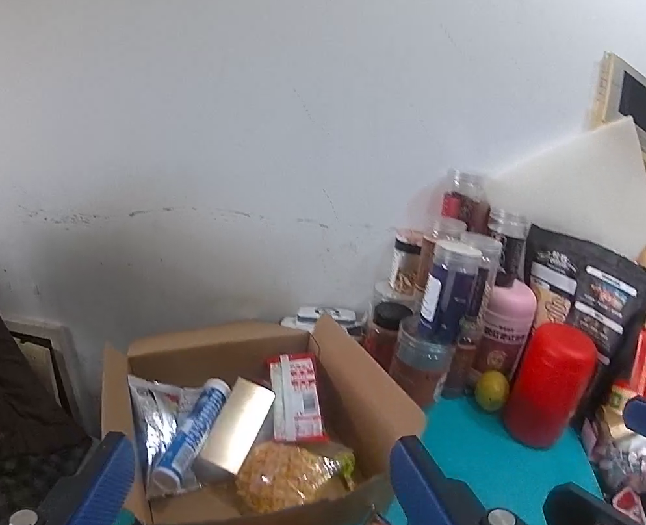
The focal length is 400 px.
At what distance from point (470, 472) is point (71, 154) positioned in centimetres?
83.9

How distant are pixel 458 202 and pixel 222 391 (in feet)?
1.403

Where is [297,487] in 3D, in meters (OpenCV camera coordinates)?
(-0.019, 0.211, 0.334)

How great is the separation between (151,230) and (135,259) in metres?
0.071

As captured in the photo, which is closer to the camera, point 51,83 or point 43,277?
point 51,83

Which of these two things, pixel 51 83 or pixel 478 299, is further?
pixel 51 83

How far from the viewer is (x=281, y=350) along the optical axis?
0.498 meters

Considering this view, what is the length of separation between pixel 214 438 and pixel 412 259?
0.398 m

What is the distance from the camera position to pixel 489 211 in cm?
58.8

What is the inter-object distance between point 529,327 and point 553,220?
0.183 meters

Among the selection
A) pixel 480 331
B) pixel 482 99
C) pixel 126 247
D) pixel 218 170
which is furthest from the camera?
pixel 126 247

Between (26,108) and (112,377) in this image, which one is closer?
(112,377)

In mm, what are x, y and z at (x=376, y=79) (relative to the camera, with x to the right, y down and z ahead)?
(91, -287, 578)

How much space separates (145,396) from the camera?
1.175 ft

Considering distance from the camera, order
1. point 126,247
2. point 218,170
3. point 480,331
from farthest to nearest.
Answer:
point 126,247 > point 218,170 > point 480,331

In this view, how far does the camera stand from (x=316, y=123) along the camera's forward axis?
23.96 inches

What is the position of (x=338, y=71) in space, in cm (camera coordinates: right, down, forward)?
(3.3, -30.1, 57.9)

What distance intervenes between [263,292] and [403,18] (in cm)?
53.2

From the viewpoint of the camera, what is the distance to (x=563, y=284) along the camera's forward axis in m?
0.522

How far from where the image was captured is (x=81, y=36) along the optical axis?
22.26 inches

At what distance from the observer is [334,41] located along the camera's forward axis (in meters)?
0.563

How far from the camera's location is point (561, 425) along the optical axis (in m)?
0.437

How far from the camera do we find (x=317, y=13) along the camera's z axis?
54.9 centimetres
